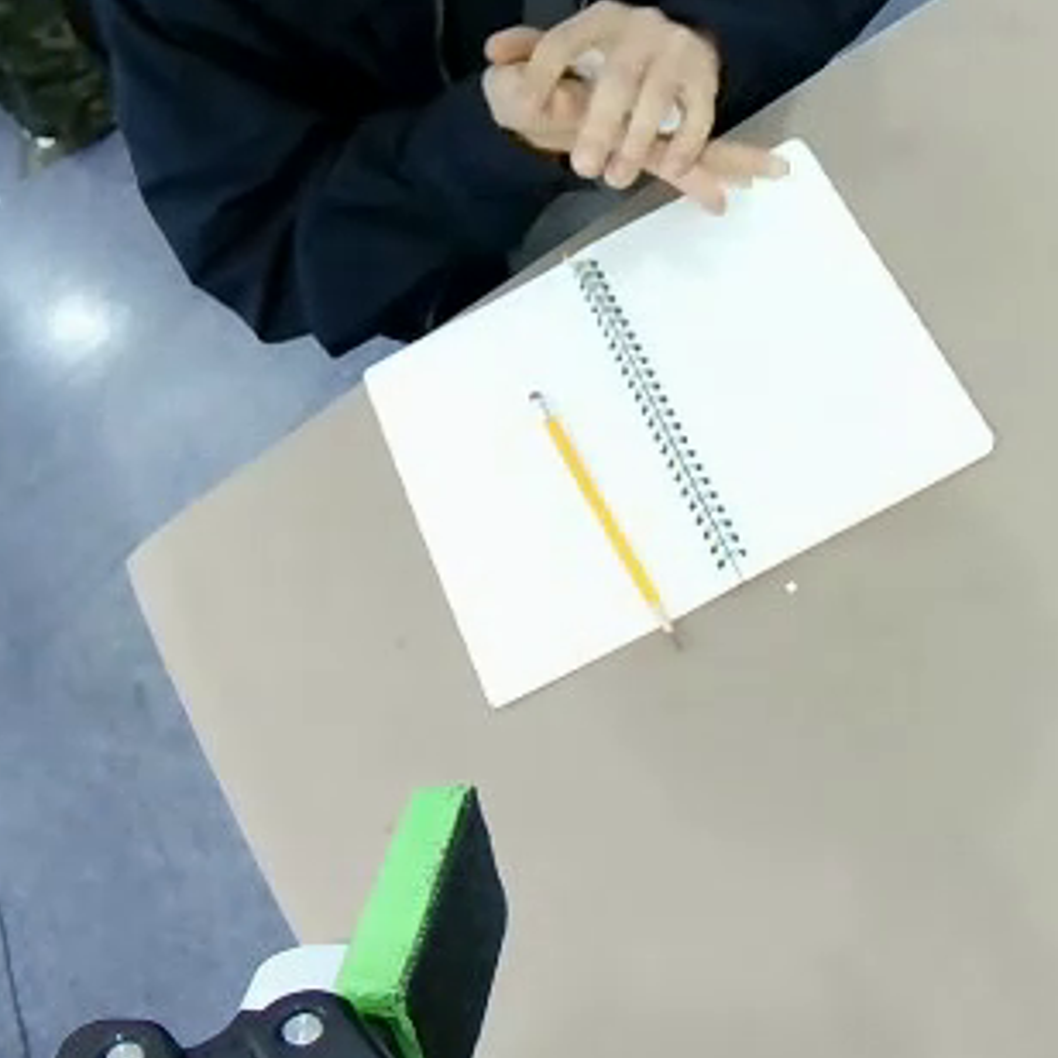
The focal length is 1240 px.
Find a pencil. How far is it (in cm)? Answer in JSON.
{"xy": [589, 489], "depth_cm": 63.3}
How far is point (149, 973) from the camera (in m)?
1.47
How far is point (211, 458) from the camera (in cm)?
173.4
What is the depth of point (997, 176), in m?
0.65
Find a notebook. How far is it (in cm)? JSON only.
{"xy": [750, 386], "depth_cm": 63.6}
